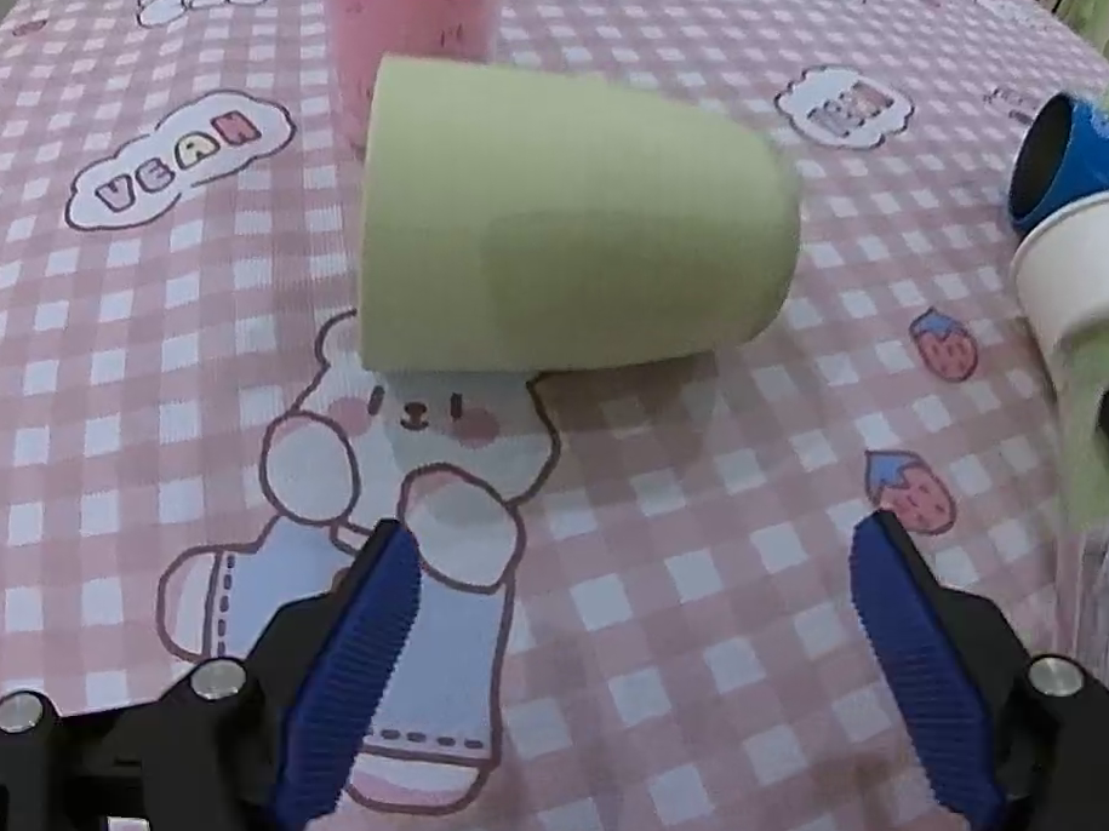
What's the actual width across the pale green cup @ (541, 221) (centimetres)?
Somewhere near 7.0 cm.

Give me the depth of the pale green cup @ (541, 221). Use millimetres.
Its depth is about 154 mm.

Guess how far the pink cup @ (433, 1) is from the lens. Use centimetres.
Roughly 21.1 cm from the viewpoint.

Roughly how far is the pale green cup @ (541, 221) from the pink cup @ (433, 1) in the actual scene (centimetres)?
They're about 10.8 cm apart.

